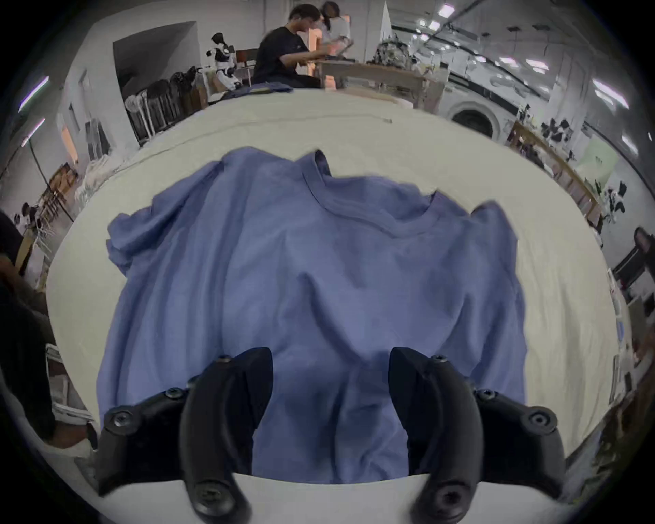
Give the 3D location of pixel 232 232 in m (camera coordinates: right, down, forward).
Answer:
(-0.093, -0.029, 0.175)

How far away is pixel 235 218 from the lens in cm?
17.4

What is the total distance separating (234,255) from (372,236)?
0.441ft

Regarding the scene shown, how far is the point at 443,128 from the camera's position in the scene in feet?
1.523

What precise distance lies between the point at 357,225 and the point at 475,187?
0.263 meters

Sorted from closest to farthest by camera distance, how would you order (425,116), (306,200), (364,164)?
(306,200) < (364,164) < (425,116)

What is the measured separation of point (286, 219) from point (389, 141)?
0.936ft

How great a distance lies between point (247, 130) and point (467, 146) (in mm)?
568

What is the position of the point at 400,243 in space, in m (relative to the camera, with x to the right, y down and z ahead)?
(0.074, -0.020, 0.189)

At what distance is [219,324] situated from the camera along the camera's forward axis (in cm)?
14.0

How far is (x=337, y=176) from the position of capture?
0.756 ft

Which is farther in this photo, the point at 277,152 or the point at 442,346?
the point at 277,152

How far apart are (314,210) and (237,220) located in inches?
3.05

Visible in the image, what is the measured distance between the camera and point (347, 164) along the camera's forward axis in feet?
0.818

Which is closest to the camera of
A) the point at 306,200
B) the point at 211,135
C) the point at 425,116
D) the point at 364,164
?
the point at 306,200

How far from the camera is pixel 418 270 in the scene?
174mm

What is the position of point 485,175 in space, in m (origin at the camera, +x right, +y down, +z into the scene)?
(0.345, -0.191, 0.305)

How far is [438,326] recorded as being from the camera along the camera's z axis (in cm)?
14.7

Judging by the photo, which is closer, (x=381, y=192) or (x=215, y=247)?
(x=215, y=247)

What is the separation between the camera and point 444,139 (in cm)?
38.6

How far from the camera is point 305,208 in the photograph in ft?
0.617

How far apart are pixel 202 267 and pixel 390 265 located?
172 mm

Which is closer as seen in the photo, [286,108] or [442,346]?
[442,346]
